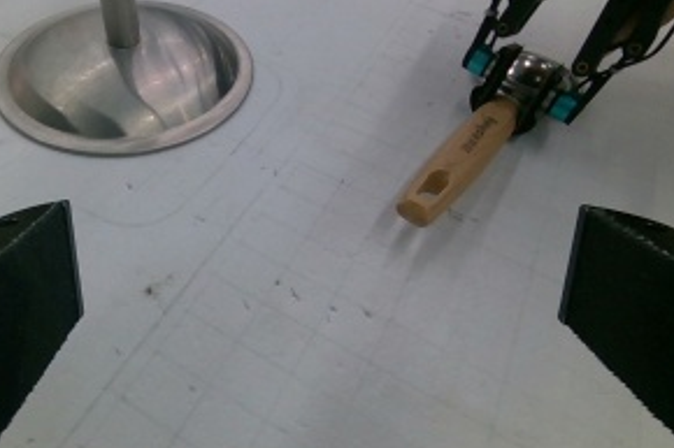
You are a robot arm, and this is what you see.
- width of the pale wooden handle at (459,161)? Answer in a sentence.
- From the image, the width of the pale wooden handle at (459,161) is estimated at 2.2cm.
